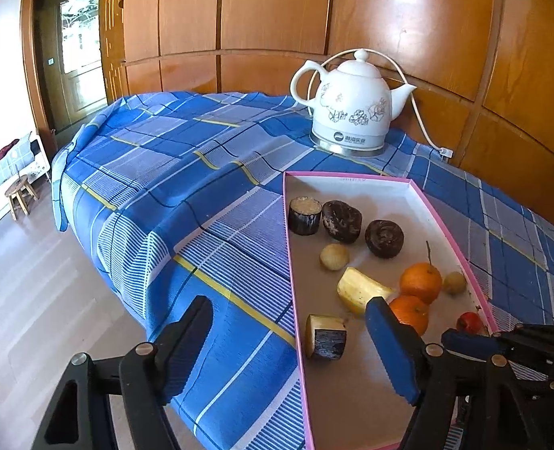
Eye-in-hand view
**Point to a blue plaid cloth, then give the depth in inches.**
(x=178, y=177), 13.2 inches

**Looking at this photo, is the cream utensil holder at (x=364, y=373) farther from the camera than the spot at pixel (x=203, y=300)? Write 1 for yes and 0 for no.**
no cream utensil holder in this image

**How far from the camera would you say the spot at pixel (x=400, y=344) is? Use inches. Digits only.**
2.9

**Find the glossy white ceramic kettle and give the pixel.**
(x=351, y=113)

